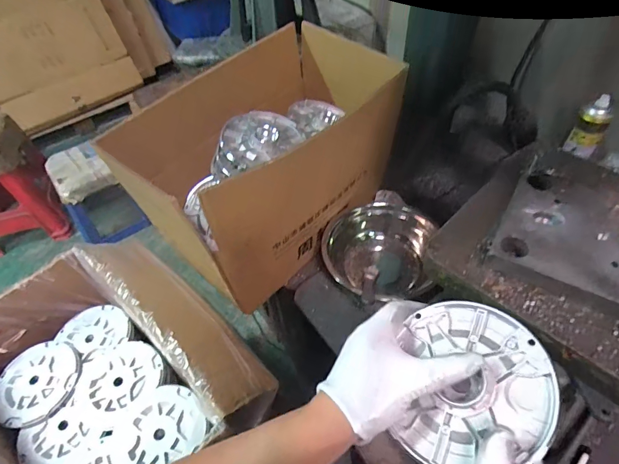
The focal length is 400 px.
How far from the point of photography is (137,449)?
57.2cm

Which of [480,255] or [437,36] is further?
[437,36]

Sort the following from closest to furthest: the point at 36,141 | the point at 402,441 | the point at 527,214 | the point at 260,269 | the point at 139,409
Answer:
1. the point at 402,441
2. the point at 527,214
3. the point at 139,409
4. the point at 260,269
5. the point at 36,141

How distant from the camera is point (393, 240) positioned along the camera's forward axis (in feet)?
2.55

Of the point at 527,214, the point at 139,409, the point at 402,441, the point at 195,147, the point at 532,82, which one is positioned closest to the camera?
the point at 402,441

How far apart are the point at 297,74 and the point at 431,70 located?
10.89 inches

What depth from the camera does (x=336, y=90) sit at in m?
0.84

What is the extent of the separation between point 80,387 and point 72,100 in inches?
72.88

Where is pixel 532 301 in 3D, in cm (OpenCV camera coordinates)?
(21.8, 6.8, 38.6)

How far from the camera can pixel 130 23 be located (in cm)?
208.0

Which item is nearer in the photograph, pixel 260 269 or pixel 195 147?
pixel 260 269

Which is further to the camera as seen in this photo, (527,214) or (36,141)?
(36,141)

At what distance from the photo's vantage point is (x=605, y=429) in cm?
58.3

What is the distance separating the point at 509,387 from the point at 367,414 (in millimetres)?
116

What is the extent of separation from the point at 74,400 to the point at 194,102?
54.6 centimetres

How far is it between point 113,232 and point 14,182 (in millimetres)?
409

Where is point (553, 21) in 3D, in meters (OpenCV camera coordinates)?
(0.636, -0.548, 1.032)

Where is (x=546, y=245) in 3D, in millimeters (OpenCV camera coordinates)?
(241, 14, 403)

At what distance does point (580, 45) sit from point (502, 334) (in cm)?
102.9

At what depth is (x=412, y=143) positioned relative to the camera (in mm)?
879

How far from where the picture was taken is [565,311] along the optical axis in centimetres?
37.6

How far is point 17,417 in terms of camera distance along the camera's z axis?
61.9 cm

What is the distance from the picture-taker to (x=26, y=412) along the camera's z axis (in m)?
0.63
